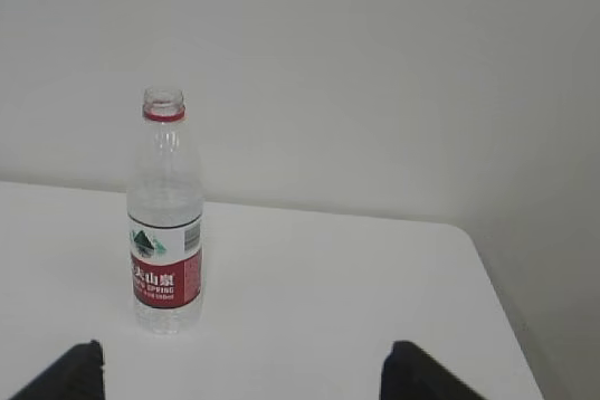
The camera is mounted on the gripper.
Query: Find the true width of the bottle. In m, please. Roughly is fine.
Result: 0.06m
